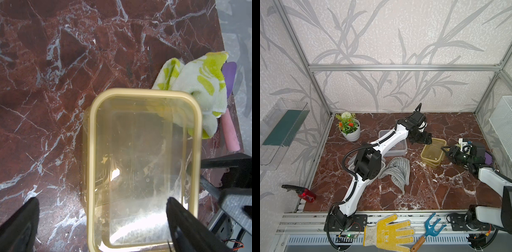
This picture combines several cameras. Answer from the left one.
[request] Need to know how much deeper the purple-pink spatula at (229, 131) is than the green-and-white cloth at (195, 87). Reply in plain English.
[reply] The purple-pink spatula at (229, 131) sits deeper in the scene than the green-and-white cloth at (195, 87), by 0.16 metres.
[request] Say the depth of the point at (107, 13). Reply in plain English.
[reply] The photo places the point at (107, 13) at a depth of 0.21 metres.
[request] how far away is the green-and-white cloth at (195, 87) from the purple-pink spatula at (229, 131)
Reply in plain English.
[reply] The estimated distance from the green-and-white cloth at (195, 87) to the purple-pink spatula at (229, 131) is 0.23 metres.
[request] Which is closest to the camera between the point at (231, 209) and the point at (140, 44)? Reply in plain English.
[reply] Weighing the point at (231, 209) against the point at (140, 44) for camera distance, the nearer is the point at (231, 209).
